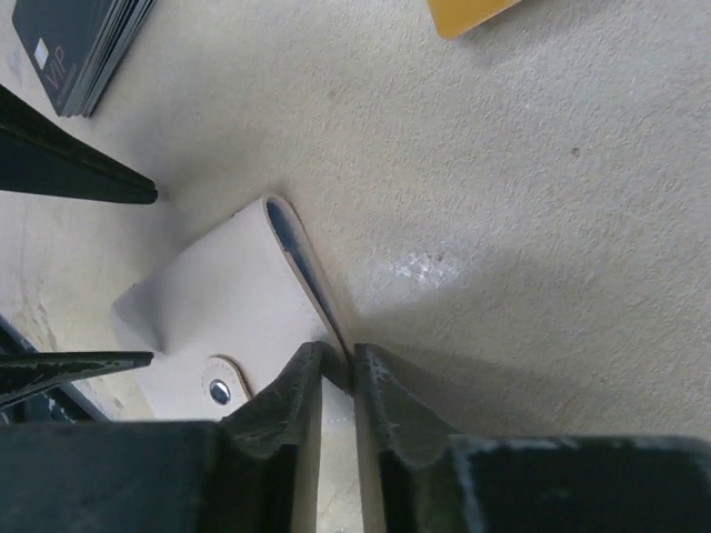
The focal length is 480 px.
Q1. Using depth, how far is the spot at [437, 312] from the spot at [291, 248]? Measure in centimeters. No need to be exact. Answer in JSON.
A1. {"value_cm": 5}

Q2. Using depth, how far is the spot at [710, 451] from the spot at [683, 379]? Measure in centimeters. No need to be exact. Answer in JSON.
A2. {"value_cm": 9}

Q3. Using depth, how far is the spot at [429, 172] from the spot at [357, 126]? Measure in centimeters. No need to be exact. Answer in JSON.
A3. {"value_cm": 3}

